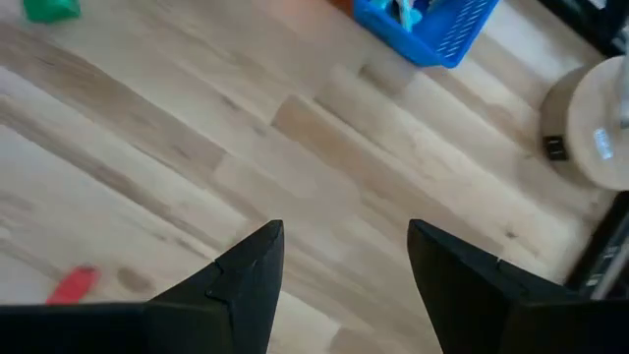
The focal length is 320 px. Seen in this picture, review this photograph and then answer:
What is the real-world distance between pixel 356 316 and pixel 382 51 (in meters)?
0.276

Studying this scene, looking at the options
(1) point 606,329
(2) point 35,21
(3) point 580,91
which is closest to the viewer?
(1) point 606,329

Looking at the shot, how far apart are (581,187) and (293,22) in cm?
36.8

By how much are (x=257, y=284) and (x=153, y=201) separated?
0.269 metres

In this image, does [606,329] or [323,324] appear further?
[323,324]

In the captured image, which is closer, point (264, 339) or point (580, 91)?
point (264, 339)

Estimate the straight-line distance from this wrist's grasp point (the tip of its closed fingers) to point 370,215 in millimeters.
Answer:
227

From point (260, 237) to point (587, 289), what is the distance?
1.404 feet

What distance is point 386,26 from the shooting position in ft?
0.922

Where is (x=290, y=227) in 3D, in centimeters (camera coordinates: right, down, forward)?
(-3.0, 5.1, 32.1)

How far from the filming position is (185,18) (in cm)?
29.9

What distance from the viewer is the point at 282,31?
311mm

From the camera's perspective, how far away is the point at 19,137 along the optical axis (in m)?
0.284

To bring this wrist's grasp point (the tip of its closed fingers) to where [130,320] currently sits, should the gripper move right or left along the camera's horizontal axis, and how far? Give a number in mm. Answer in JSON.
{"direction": "left", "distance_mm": 32}

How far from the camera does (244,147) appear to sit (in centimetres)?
31.1

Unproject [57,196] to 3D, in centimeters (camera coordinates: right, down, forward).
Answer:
(-24.2, 1.8, 29.0)

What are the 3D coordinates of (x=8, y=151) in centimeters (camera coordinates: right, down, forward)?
(-28.0, -2.3, 28.3)

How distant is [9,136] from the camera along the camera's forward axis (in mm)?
283

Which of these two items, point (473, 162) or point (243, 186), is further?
point (473, 162)

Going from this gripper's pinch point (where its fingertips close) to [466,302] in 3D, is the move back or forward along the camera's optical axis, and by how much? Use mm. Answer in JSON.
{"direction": "back", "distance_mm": 37}

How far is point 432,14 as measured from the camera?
32.9 cm

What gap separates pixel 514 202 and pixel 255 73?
12.27 inches

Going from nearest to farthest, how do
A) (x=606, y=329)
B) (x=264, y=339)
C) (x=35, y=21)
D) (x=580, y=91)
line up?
(x=606, y=329)
(x=264, y=339)
(x=35, y=21)
(x=580, y=91)

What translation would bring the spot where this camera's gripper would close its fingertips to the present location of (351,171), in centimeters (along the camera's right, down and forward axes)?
(2.1, -2.4, 21.8)

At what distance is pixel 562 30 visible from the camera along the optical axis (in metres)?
0.351

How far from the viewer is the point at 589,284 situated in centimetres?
35.6

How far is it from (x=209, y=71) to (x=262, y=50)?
0.180ft
